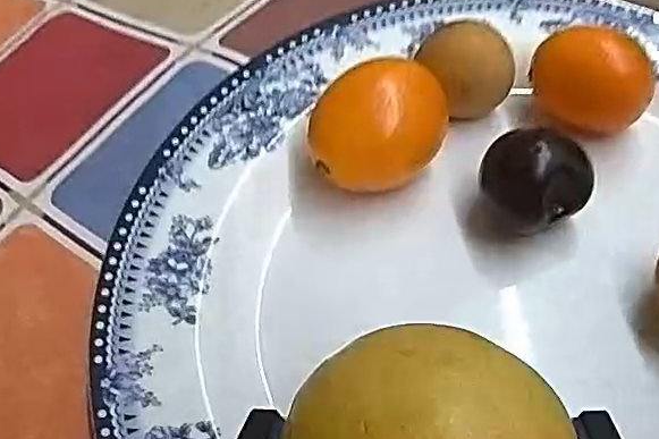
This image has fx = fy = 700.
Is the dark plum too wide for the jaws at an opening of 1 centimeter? yes
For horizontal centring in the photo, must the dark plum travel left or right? left
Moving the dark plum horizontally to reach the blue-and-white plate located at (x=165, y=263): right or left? left
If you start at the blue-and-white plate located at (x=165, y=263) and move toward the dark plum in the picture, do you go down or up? up
